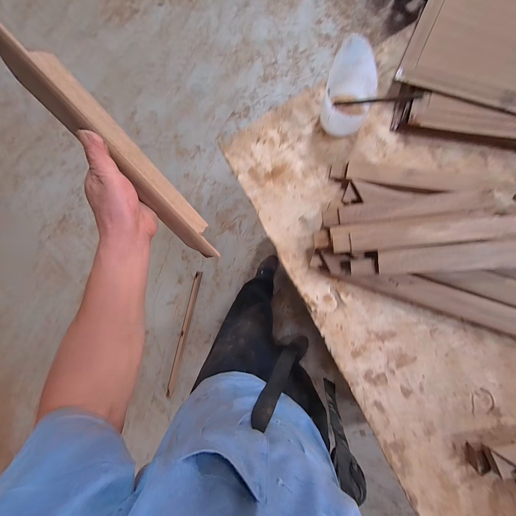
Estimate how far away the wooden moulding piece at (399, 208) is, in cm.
42.4
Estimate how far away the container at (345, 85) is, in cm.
43.0
